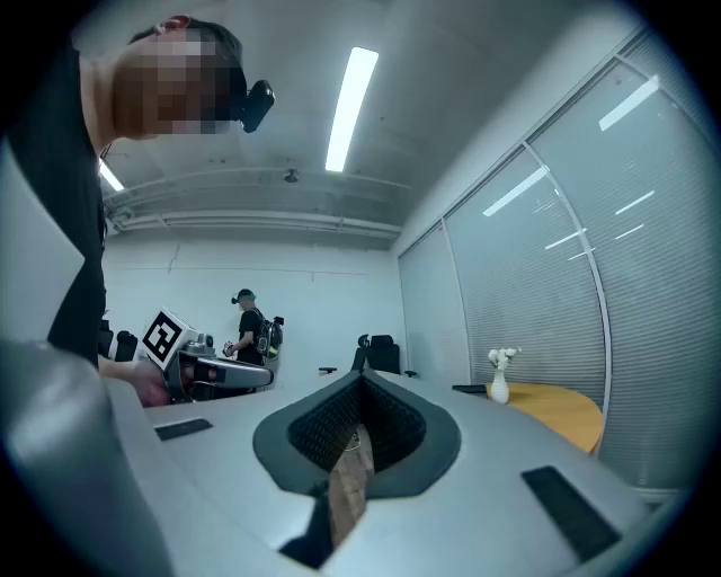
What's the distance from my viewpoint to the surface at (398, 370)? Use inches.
I'd estimate 90.9 in.

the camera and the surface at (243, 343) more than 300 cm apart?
No.

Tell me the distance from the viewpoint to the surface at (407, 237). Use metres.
Estimated at 2.438 m.

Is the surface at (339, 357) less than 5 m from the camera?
Yes.

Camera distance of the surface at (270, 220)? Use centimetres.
Roughly 211.6 cm from the viewpoint.

